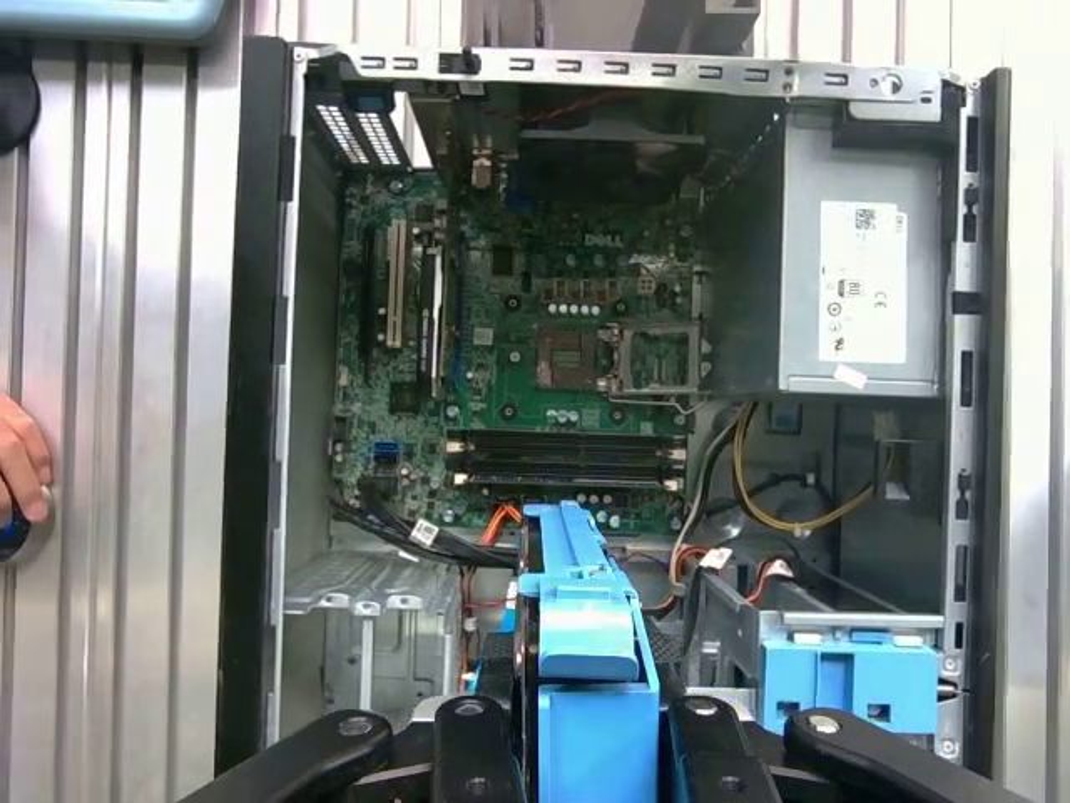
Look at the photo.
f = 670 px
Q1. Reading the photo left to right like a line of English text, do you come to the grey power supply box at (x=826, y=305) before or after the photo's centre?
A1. after

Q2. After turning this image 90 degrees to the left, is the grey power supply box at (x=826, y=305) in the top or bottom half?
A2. top

